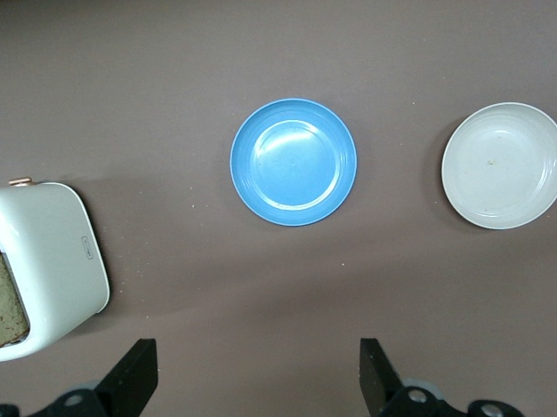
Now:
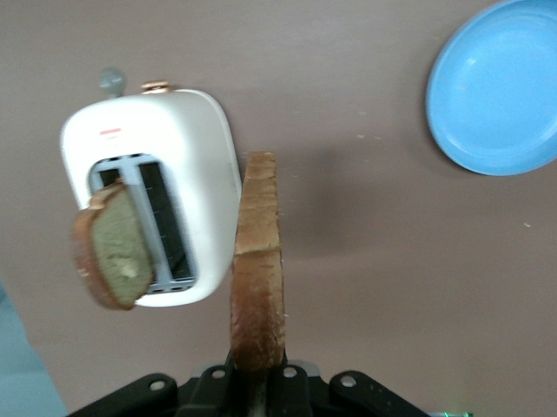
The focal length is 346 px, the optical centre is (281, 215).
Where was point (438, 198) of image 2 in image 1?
[264, 249]
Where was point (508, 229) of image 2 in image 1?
[328, 269]
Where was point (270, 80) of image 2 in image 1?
[117, 170]
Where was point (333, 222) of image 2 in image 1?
[184, 278]
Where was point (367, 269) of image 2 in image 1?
[220, 317]
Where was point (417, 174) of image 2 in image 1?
[243, 231]
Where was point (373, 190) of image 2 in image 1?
[211, 248]
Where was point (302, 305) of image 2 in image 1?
[171, 357]
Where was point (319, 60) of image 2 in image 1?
[152, 152]
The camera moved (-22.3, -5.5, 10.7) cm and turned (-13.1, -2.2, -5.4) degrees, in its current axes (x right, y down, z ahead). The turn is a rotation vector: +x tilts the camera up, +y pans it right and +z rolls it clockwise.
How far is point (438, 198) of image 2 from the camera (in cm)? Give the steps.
Match in image 1: (264, 249)
Lens distortion: small
Corrected for the turn = (264, 249) rotated by (13.1, 2.2, 5.4) degrees = (278, 169)
Shift in x = 278 - 438 = -160 px
Pixels from centre = 278 - 281 = -3 px
Depth = (focal length × move right - pixels from centre × move ahead) / shift = (346 × (-22.3) - (-3) × 10.7) / (-160) = (-7715.8 - (-32.1)) / (-160) = -7683.7 / (-160) = 48.0 cm
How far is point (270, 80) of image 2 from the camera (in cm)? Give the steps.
Match in image 1: (117, 170)
Lens distortion: small
Corrected for the turn = (117, 170) rotated by (13.1, 2.2, 5.4) degrees = (132, 71)
Shift in x = 132 - 270 = -138 px
Pixels from centre = 132 - 281 = -149 px
Depth = (focal length × move right - pixels from centre × move ahead) / shift = (346 × (-22.3) - (-149) × 10.7) / (-138) = (-7715.8 - (-1594.3)) / (-138) = -6121.5 / (-138) = 44.4 cm
